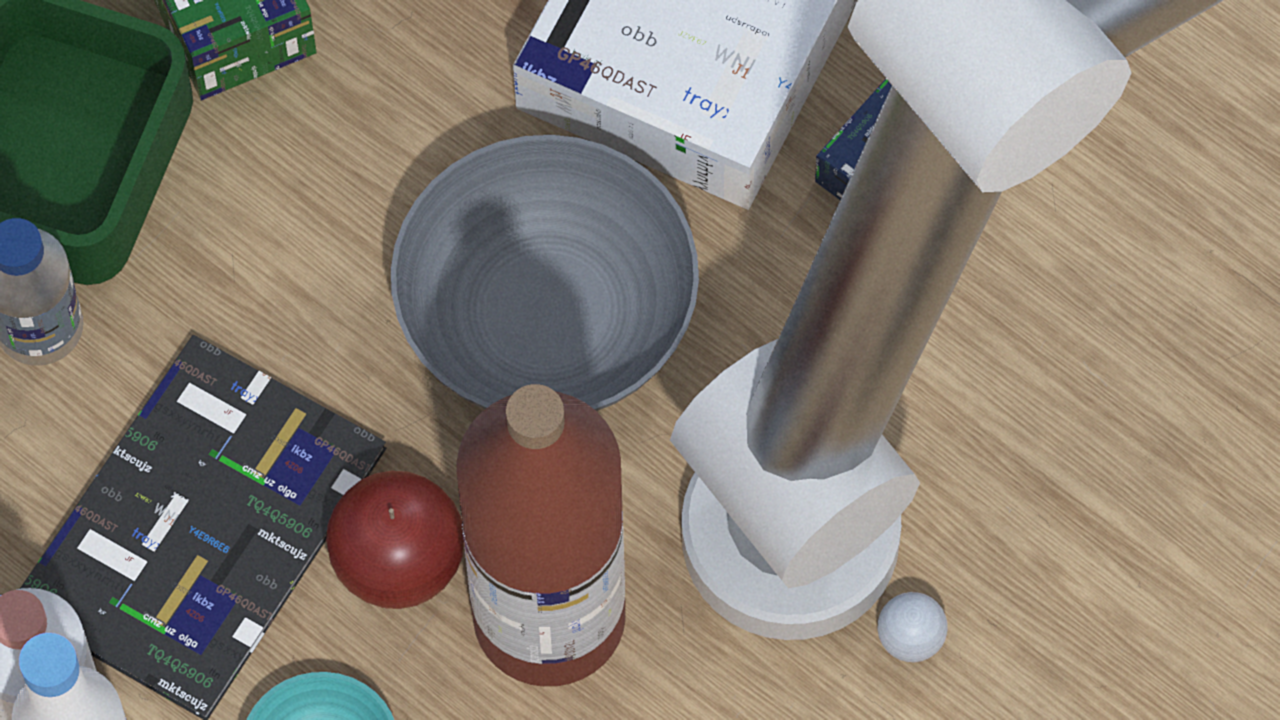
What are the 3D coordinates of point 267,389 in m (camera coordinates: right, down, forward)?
(-0.217, 0.017, 3.033)

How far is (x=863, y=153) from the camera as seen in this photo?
104.07 inches

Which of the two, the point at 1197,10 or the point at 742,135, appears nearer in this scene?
the point at 1197,10

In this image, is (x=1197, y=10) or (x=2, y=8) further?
(x=2, y=8)

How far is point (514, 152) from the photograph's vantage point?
3.052 metres

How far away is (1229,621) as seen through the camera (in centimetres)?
298.5

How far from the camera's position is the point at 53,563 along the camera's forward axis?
2993mm

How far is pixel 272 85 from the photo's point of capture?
3121 mm

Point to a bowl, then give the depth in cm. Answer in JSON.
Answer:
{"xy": [544, 272], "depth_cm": 306.8}

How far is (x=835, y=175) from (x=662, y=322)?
136 millimetres

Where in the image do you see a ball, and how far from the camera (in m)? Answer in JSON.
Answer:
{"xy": [912, 627], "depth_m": 2.944}

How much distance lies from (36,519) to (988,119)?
751 millimetres

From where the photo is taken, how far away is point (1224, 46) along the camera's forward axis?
123.07 inches

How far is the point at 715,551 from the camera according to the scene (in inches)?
116.80

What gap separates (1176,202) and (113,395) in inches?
25.11

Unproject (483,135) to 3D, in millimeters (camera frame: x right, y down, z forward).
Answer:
(-93, -134, 3107)

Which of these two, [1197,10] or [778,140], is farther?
[778,140]

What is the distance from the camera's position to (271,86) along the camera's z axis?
3.121m

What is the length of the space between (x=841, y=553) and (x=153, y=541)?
0.405 m
